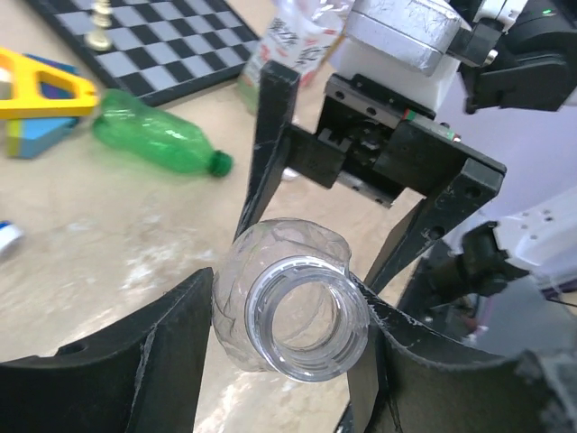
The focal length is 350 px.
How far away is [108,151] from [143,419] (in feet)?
1.285

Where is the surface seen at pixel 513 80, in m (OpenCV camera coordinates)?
(0.138, -0.088, 0.219)

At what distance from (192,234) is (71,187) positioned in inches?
5.22

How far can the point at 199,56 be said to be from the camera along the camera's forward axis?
0.525 meters

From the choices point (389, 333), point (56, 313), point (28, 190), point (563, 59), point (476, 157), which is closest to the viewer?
point (389, 333)

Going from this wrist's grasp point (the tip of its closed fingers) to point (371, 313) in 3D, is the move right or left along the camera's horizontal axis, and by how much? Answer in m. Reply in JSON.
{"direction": "right", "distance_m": 0.030}

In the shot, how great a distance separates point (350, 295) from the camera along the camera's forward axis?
0.108 m

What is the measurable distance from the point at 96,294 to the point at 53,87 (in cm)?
22.2

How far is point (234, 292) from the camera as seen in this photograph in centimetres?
12.5

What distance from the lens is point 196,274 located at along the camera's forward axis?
0.134 m

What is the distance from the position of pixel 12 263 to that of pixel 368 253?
0.435 metres

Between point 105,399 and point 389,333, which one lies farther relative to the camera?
point 389,333

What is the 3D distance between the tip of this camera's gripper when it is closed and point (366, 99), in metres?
0.111

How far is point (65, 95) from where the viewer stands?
0.368 metres

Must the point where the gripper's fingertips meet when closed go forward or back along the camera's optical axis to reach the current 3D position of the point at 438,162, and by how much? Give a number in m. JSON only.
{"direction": "forward", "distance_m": 0.043}

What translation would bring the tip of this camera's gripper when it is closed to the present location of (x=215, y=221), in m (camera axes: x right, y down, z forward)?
(-0.089, -0.022, 0.284)

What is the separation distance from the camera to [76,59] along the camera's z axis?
43.4 centimetres

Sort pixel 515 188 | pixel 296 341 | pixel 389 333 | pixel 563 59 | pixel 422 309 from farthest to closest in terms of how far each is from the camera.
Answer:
pixel 515 188 > pixel 422 309 > pixel 563 59 > pixel 296 341 > pixel 389 333

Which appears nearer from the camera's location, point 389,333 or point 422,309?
point 389,333

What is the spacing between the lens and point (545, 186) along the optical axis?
0.691 meters

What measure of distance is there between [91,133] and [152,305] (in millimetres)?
376

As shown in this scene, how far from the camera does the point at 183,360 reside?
104 mm

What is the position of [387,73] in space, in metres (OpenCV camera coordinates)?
(0.048, -0.075, 0.181)

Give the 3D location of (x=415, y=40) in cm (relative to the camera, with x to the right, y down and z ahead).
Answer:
(4.7, -7.0, 13.6)

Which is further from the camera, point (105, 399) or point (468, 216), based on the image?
point (468, 216)

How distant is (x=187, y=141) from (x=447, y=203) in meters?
0.312

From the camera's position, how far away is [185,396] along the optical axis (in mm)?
105
